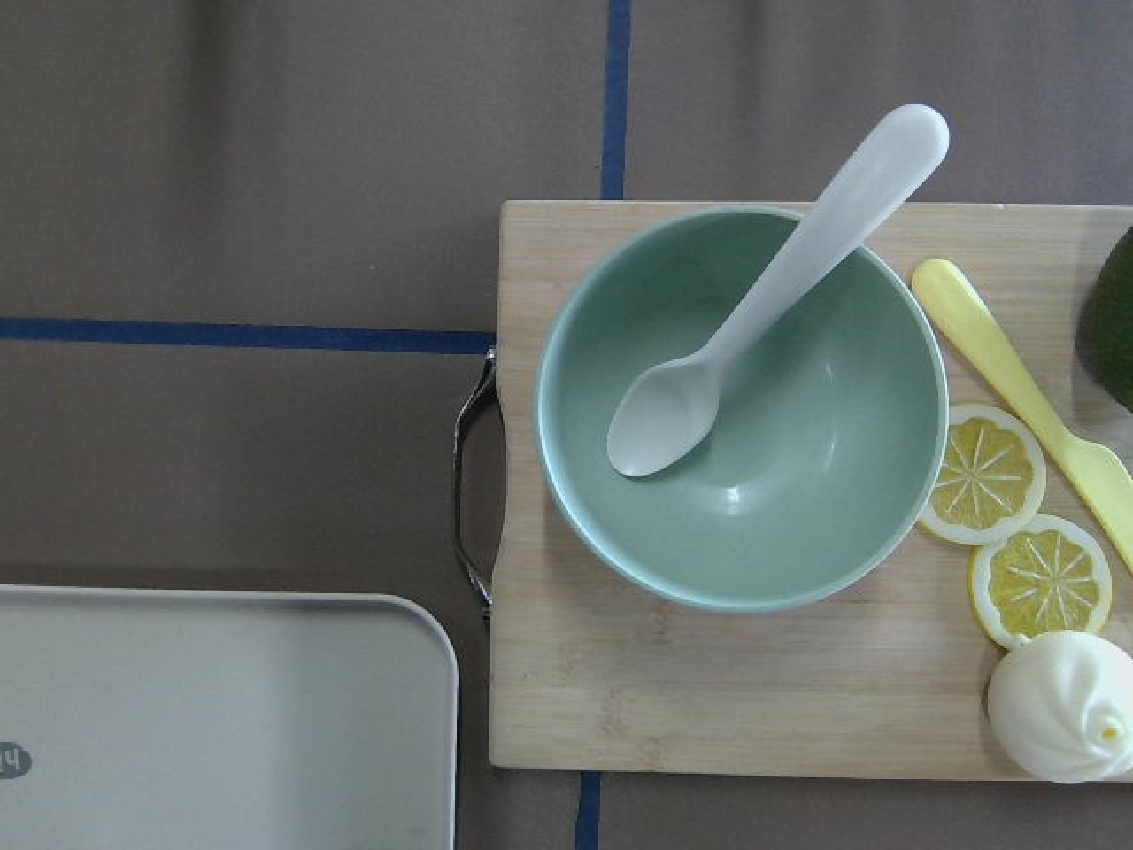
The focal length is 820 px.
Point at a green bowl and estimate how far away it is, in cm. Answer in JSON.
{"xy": [808, 482], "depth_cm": 31.1}
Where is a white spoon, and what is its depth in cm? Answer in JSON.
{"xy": [666, 411], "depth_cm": 30.9}
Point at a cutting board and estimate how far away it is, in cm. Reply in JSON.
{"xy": [863, 682], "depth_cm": 34.0}
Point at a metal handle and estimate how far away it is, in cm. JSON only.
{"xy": [482, 394], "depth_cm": 36.0}
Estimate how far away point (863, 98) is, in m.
0.36
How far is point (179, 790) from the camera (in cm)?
35.9
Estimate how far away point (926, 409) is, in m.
0.28
